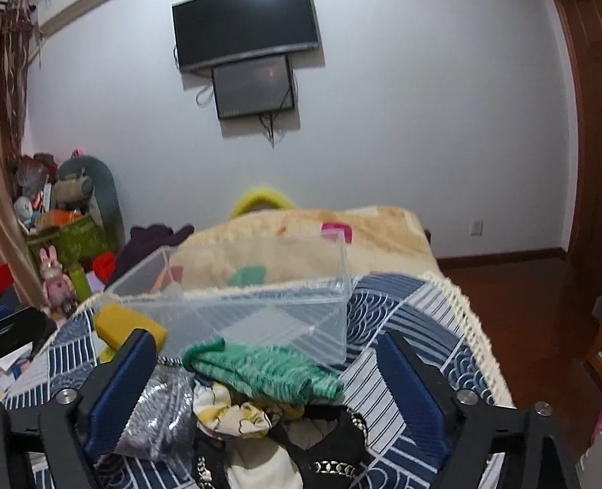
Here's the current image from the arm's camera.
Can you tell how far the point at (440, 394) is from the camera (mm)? 71mm
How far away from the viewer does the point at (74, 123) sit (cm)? 144.3cm
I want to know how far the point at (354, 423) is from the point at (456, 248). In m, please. 1.801m
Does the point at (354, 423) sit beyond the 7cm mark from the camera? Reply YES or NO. YES
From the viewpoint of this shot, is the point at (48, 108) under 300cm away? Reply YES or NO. YES
